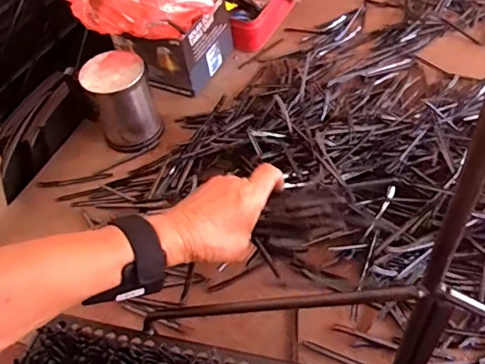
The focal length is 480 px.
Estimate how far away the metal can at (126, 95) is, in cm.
66.7
